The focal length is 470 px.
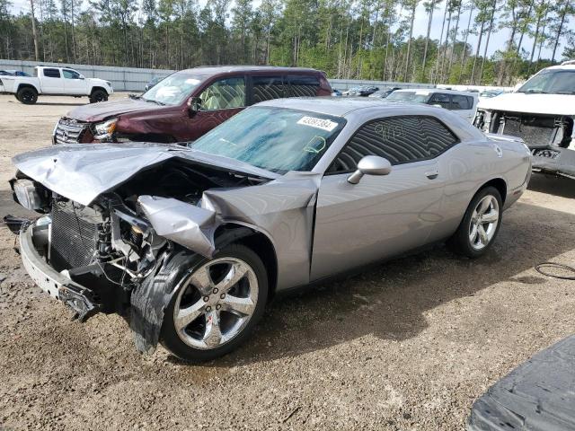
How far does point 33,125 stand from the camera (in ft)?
48.2

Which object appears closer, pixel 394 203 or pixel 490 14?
pixel 394 203

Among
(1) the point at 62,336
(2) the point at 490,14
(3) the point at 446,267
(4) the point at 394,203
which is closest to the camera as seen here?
(1) the point at 62,336

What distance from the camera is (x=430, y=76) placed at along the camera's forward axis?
72.0m

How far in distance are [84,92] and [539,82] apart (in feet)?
76.7

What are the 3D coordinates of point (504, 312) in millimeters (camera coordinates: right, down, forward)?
(1748, 785, 3760)

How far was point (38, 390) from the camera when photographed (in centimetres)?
260

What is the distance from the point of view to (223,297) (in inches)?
113

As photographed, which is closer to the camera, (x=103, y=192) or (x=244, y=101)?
(x=103, y=192)

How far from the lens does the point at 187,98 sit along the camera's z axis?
24.1 ft

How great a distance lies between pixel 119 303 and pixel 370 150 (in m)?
2.16

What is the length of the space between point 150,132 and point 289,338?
4.71m

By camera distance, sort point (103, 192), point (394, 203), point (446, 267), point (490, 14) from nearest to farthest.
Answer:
point (103, 192) → point (394, 203) → point (446, 267) → point (490, 14)

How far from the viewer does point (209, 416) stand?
246 centimetres

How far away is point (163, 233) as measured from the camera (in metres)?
2.46

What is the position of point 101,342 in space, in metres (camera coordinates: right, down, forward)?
(-1.22, 0.84, 3.07)

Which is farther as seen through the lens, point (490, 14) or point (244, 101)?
point (490, 14)

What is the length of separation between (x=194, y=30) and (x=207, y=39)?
2696 millimetres

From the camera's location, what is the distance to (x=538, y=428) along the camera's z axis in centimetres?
142

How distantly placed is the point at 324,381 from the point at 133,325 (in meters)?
1.17

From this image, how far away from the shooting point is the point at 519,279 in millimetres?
4426

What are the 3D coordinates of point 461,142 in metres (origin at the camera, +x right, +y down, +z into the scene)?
(1.66, -0.70, 4.47)

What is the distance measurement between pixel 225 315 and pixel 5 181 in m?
5.60
